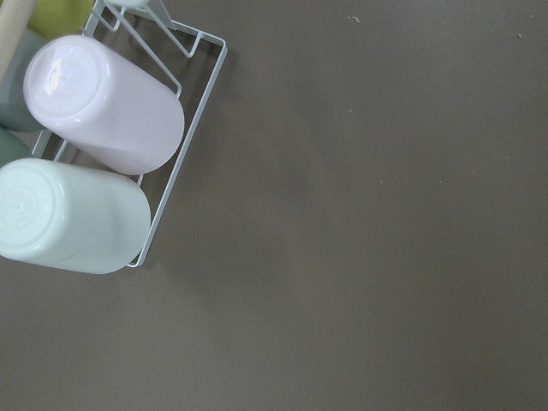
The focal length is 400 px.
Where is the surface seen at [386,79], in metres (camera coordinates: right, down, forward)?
(0.107, -0.123, 0.380)

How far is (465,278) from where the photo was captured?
0.368 m

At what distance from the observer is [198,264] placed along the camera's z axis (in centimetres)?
37.1

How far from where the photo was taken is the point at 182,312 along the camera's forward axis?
0.368m

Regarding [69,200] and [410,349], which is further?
[410,349]

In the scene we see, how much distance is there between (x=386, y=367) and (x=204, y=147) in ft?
0.869

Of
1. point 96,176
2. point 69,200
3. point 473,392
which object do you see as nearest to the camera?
point 69,200

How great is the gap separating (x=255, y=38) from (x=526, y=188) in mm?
293

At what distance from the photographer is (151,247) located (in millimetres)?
374

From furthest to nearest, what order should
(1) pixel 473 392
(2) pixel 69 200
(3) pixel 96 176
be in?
(1) pixel 473 392
(3) pixel 96 176
(2) pixel 69 200

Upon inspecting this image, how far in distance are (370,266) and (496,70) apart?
0.732 ft

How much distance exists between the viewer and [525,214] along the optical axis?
371 millimetres

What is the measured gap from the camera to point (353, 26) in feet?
1.258

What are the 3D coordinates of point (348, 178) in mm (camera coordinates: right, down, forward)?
(69, -28, 374)

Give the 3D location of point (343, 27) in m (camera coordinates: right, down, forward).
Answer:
(0.067, -0.173, 0.383)

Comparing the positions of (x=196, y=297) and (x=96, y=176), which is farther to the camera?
(x=196, y=297)

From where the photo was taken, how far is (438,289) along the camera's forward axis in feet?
1.207

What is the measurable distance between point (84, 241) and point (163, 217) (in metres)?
0.149

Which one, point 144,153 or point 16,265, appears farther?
point 16,265

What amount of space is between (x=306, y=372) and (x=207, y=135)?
0.783 ft

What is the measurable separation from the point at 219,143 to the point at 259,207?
2.84 inches

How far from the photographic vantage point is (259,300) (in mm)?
369

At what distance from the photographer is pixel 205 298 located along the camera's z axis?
369 millimetres
